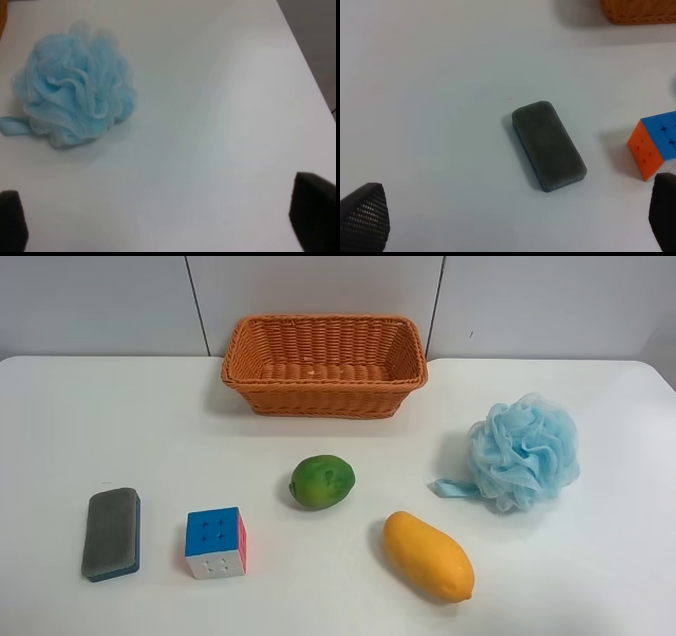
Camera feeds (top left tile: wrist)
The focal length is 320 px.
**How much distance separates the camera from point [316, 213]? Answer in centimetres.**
approximately 10.1 centimetres

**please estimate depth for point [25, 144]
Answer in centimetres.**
approximately 30.0 centimetres

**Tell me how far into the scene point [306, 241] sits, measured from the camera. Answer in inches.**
approximately 4.1 inches

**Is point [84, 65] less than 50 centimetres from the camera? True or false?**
true

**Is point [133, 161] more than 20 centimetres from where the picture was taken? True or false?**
true

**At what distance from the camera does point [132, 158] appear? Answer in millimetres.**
approximately 293 millimetres

